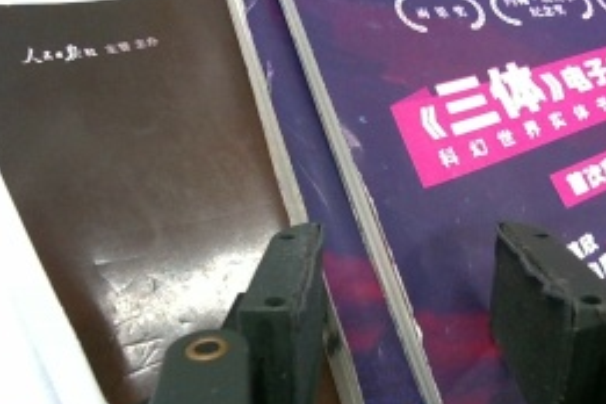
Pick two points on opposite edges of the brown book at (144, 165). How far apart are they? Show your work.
Real size ≈ 5.9 cm
Edge pixels: (24, 219), (257, 116)
Size in pixels = √((257 - 24)² + (219 - 116)²) = 255 px
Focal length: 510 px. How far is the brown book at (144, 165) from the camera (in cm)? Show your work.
Depth = focal length × real size / size in pixels = 510 × 5.9 / 255 = 11.8 cm
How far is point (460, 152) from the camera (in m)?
0.130
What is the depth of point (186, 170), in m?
0.123
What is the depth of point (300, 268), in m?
0.080
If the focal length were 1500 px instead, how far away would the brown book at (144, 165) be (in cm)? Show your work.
Depth = focal length × real size / size in pixels = 1500 × 5.9 / 255 = 34.7 cm
